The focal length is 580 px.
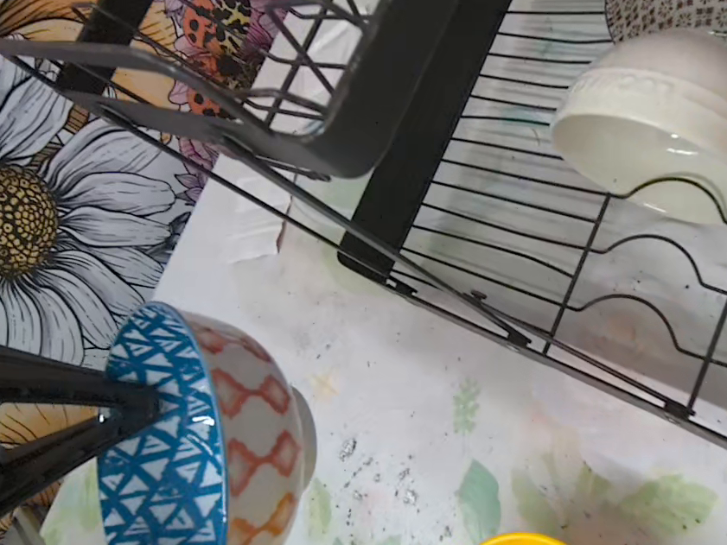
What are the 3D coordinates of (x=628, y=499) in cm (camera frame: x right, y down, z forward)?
(14.4, 11.7, 28.9)

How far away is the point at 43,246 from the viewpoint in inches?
28.22

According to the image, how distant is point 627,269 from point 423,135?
0.587 ft

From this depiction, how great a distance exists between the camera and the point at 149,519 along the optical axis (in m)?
0.282

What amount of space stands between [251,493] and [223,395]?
3.3 centimetres

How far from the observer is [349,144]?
14.5 centimetres

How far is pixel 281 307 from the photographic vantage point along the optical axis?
21.98 inches

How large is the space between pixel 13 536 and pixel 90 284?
0.265m

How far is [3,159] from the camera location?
2.236 ft

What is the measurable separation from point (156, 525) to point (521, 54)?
15.05 inches

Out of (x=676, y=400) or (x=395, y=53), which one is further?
(x=676, y=400)

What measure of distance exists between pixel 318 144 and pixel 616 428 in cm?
24.9

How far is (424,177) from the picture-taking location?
1.445 feet

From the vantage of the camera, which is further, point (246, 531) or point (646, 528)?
point (646, 528)

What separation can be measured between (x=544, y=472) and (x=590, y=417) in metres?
0.042

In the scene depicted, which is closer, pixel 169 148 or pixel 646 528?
pixel 646 528

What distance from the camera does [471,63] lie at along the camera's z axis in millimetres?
443

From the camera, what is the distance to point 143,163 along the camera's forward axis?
0.753m

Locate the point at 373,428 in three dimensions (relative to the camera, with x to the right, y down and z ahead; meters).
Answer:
(0.012, 0.109, 0.434)

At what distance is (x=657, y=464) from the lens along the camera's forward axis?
0.283 meters

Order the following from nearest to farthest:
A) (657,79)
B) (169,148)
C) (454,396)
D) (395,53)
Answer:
(395,53) < (657,79) < (454,396) < (169,148)

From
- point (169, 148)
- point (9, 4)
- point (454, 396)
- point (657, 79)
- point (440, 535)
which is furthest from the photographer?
point (169, 148)

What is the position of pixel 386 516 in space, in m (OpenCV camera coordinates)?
(0.019, 0.157, 0.398)
